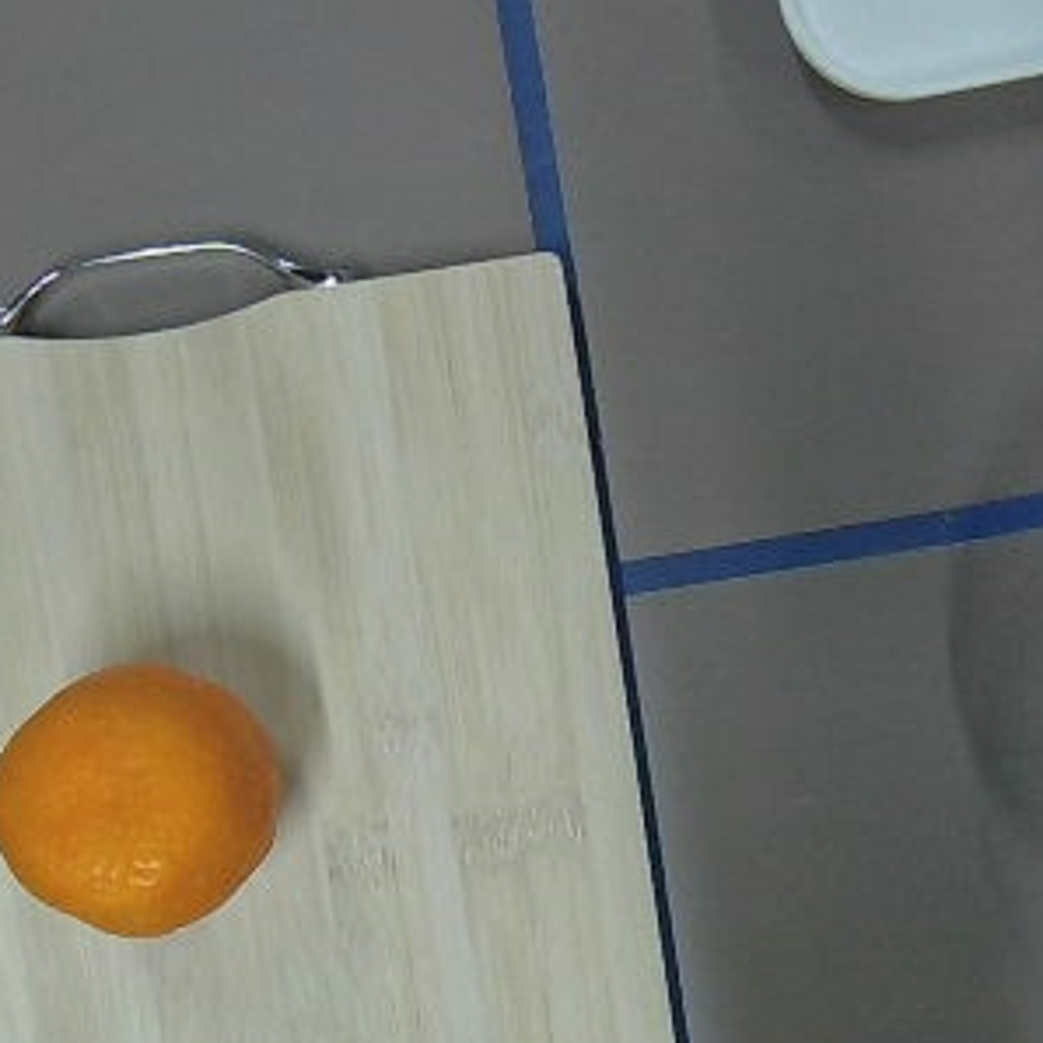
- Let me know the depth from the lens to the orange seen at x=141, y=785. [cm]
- Somewhere near 41.2 centimeters.
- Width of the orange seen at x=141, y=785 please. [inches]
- About 2.8 inches, judging by the image.
